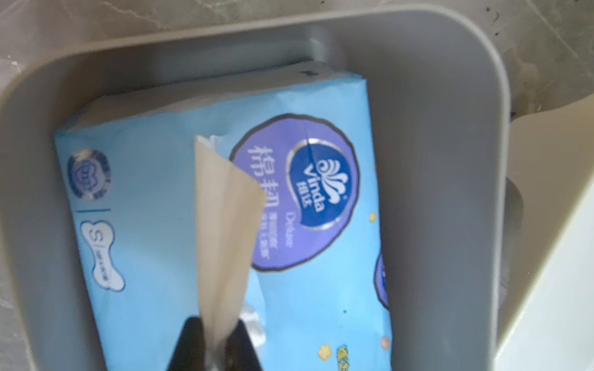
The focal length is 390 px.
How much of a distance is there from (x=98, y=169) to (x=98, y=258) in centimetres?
2.6

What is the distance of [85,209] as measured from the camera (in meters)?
0.106

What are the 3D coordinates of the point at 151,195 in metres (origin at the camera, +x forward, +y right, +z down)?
(0.110, -0.043, 0.003)

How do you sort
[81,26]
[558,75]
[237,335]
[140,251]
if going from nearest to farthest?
[237,335] < [140,251] < [81,26] < [558,75]

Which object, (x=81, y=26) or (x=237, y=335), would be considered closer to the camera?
(x=237, y=335)

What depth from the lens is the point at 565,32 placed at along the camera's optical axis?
0.683 feet

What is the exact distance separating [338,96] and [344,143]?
1.3cm

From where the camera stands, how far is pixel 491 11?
19.3 cm

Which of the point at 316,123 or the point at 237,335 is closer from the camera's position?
the point at 237,335

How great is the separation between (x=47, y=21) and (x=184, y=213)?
0.098m

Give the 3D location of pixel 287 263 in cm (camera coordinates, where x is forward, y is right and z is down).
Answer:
(12.8, -0.5, 2.2)

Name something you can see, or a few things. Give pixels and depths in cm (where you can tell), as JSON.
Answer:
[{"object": "tissue sheet", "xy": [223, 215]}, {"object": "blue tissue pack", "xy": [312, 294], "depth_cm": 13.6}, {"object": "purple badge", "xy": [315, 178], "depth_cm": 12.3}]

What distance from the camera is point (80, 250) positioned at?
4.35 inches

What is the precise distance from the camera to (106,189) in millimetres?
106

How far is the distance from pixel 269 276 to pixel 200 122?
0.050 meters

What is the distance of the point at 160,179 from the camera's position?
0.359 feet

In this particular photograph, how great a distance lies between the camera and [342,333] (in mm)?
145

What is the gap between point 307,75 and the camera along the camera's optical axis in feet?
0.428
